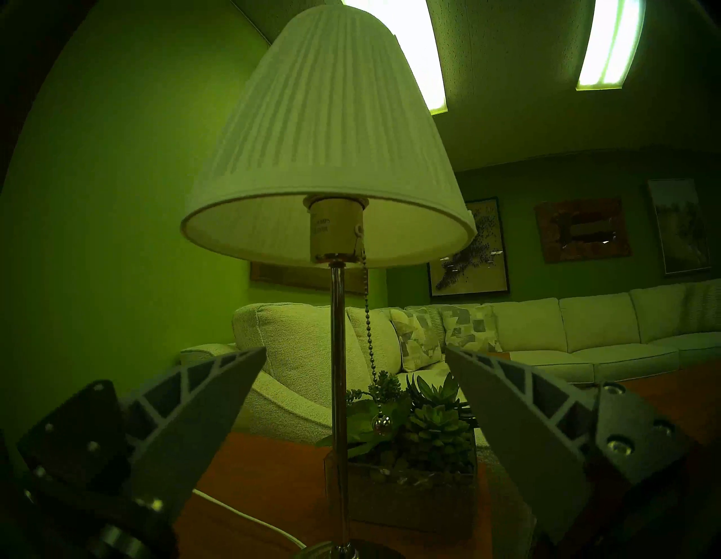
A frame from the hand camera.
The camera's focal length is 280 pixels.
> The spot at (191, 419) is how far from the spot at (503, 233) (m)?
3.10 m
> Estimate how far the spot at (438, 50) lies from the spot at (436, 327) in the physical scene. [m]
1.98 m
> How far does the spot at (438, 50) lie from the point of view of this shot (m)?
1.46 m
> Which is nearer in depth, the spot at (191, 419) or the spot at (436, 327)?
The spot at (191, 419)
> How far into the scene is the spot at (583, 284), counting from the camera (m)?
2.36 m
> Tell me the distance between the camera and the spot at (503, 233). [m]
2.71 m
